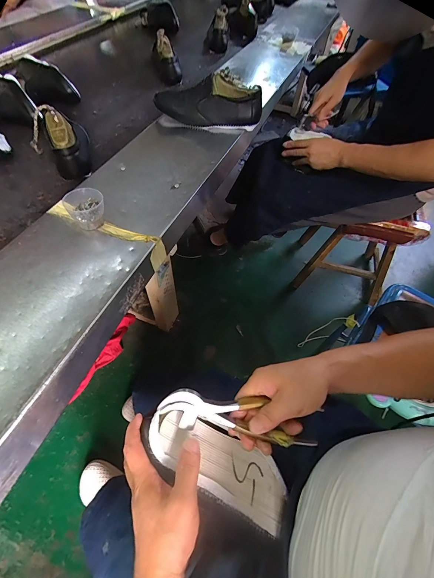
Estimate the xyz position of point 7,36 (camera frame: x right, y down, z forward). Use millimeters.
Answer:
(-983, -1188, 1310)

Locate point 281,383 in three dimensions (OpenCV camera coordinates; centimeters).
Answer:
(7.6, 11.0, 32.5)

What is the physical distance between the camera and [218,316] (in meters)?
1.199

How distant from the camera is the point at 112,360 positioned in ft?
3.492

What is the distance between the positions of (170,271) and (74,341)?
530 millimetres

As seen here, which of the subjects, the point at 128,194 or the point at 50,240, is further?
the point at 128,194

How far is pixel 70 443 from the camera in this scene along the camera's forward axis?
2.984 ft

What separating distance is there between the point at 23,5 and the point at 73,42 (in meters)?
0.386

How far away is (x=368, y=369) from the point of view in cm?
34.1

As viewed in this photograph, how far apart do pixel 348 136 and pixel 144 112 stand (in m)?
0.689

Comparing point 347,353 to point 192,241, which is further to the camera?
point 192,241

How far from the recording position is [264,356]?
3.727 ft

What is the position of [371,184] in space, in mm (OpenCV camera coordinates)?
(432, -293, 781)

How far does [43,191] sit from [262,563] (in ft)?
2.518

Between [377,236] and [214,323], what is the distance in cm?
68.2

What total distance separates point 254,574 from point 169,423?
0.751ft

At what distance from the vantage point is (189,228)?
4.834 feet

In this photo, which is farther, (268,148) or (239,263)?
(239,263)

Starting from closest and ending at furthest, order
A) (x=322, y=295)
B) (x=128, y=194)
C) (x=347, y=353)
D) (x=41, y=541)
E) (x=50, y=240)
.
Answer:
(x=347, y=353), (x=50, y=240), (x=128, y=194), (x=41, y=541), (x=322, y=295)

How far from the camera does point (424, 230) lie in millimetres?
894

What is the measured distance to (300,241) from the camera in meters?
1.427

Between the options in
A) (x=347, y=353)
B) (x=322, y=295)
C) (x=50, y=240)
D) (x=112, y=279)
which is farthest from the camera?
(x=322, y=295)

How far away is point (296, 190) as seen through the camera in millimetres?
885
